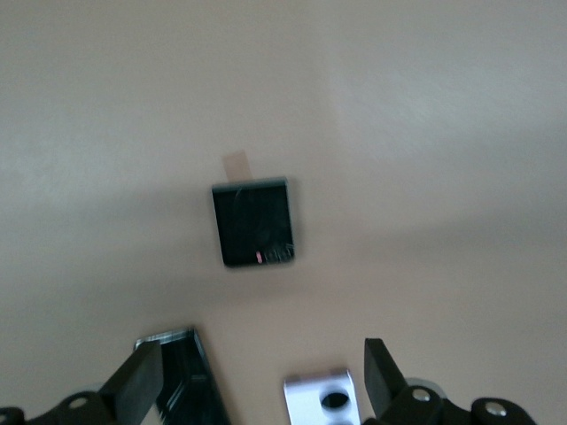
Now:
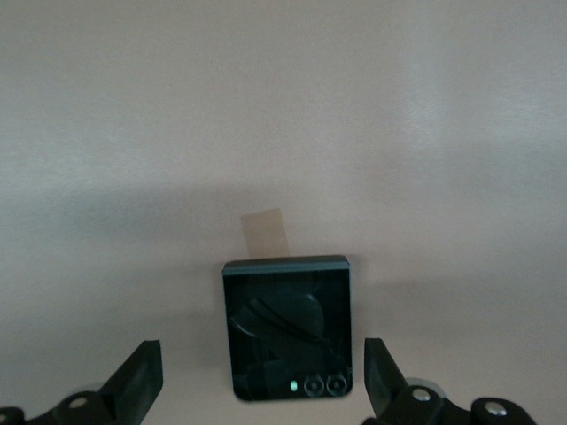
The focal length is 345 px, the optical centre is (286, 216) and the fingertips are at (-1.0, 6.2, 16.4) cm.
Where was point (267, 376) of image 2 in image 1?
[243, 250]
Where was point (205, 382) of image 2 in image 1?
[205, 268]
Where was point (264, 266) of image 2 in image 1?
[236, 184]
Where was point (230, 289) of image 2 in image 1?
[217, 199]
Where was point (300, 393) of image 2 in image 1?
[264, 260]
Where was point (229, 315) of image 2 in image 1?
[218, 214]
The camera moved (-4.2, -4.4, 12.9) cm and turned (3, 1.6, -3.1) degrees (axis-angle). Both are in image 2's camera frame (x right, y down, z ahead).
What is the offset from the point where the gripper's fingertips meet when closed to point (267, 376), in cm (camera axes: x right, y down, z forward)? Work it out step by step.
In image 1: (243, 250)
Lens distortion: small
Without the rotation = (243, 250) rotated by (-3, -1.6, 3.1) degrees = (231, 266)
Parallax in y = 266 - 376 = -110 px
Pixels from centre = 266 - 216 = 50 px
Depth = (focal length × move down - pixels from centre × move ahead) / parallax = (345 × (-4.4) - 50 × 12.9) / (-110) = (-1518 - 645) / (-110) = -2163 / (-110) = 19.7 cm
Right of the camera = (x - centre x) × depth / focal length = (267 - 286) × 19.7 / 345 = -1.1 cm
Down from the camera = (y - centre y) × depth / focal length = (376 - 216) × 19.7 / 345 = 9.1 cm
From the fingertips = (right, down, depth) - fingertips = (-1.1, 9.1, 19.7) - (-1.0, 6.2, 16.4) = (-0.1, 2.9, 3.3) cm
Between the fingers? no
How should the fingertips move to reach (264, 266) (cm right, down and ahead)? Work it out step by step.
In image 1: (236, 184)
Lens distortion: small
Without the rotation = (236, 184) rotated by (-3, -1.6, 3.1) degrees = (228, 199)
Parallax in y = 199 - 266 = -67 px
Pixels from centre = 199 - 216 = -17 px
Depth = (focal length × move down - pixels from centre × move ahead) / parallax = (345 × (-4.4) - (-17) × 12.9) / (-67) = (-1518 - (-219.3)) / (-67) = -1298.7 / (-67) = 19.4 cm
Right of the camera = (x - centre x) × depth / focal length = (264 - 286) × 19.4 / 345 = -1.2 cm
Down from the camera = (y - centre y) × depth / focal length = (266 - 216) × 19.4 / 345 = 2.8 cm
From the fingertips = (right, down, depth) - fingertips = (-1.2, 2.8, 19.4) - (-1.0, 6.2, 16.4) = (-0.2, -3.4, 3.0) cm
Between the fingers? no
